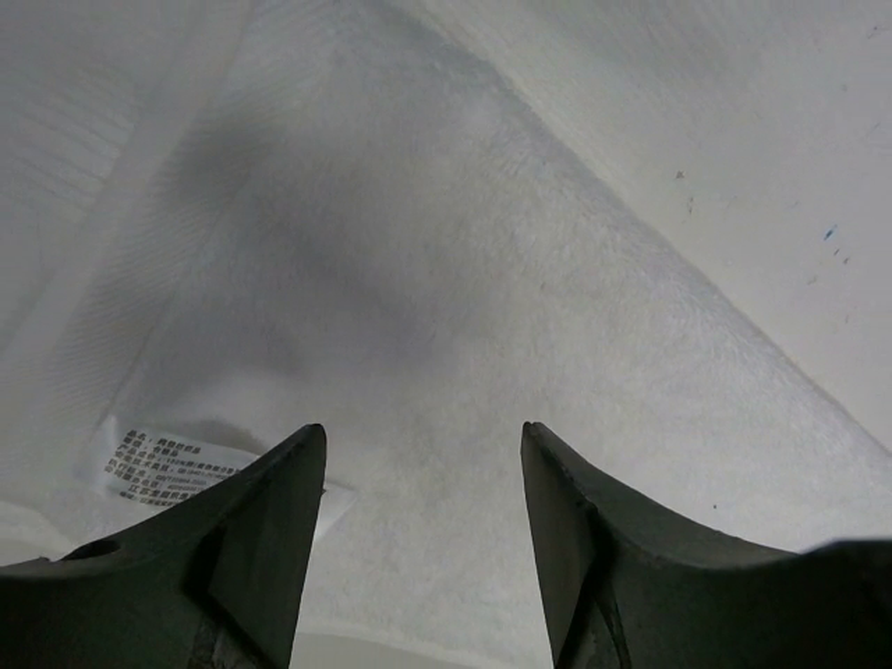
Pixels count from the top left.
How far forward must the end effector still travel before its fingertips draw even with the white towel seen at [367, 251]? About 4.9 centimetres along the axis.
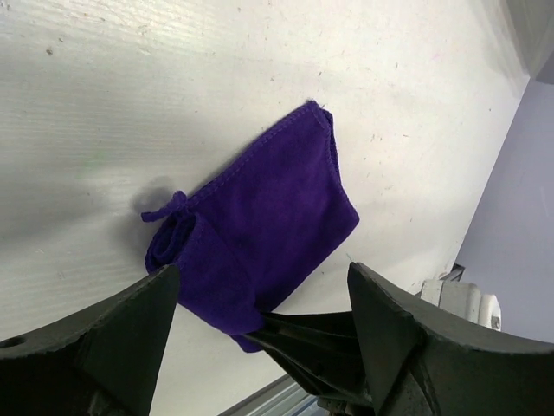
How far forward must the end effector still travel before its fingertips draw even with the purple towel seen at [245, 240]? About 6.4 centimetres along the axis.
